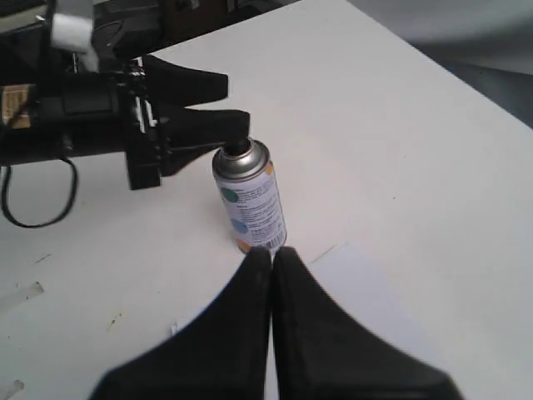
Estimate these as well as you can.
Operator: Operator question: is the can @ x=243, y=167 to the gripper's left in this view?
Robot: yes
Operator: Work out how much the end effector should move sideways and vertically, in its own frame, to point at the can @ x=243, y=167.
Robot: left 0.7 in / down 1.6 in
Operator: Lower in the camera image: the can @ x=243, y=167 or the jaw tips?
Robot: the jaw tips
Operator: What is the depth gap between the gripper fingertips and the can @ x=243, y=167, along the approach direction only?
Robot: 9.7 in
